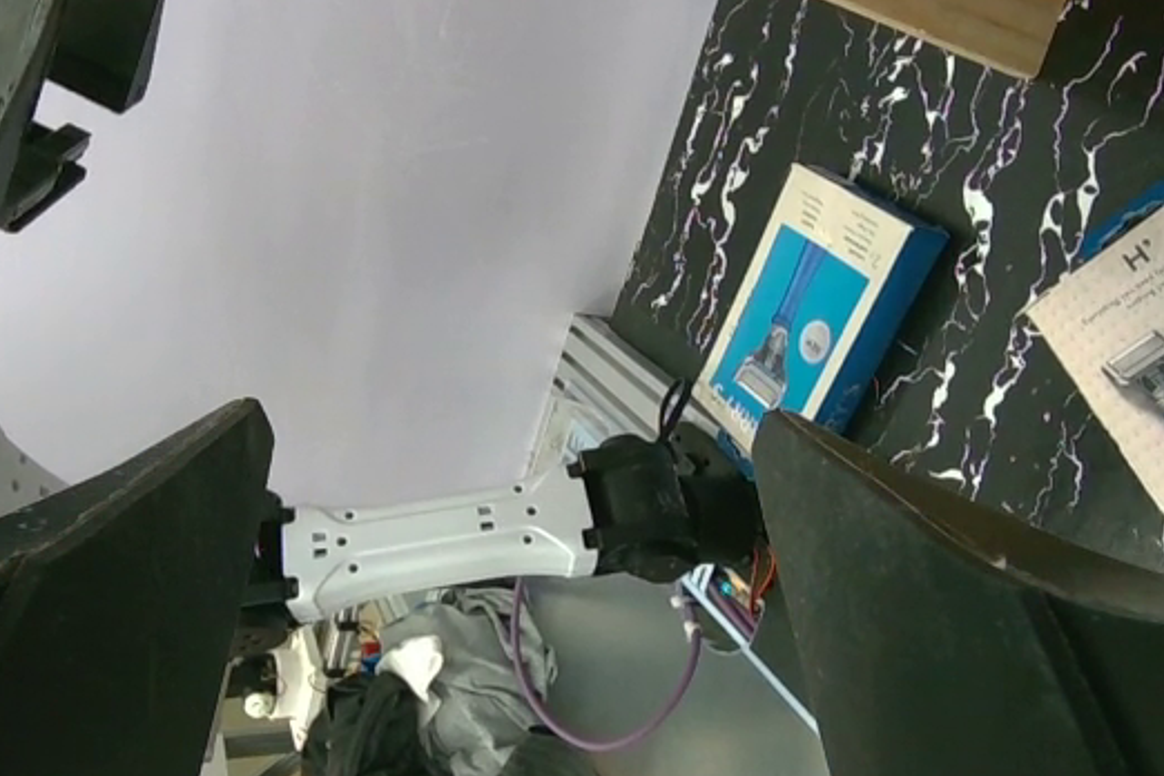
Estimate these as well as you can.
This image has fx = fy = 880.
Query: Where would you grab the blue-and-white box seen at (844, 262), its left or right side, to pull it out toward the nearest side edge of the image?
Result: right
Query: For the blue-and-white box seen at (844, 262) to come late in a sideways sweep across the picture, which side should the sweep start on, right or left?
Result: left
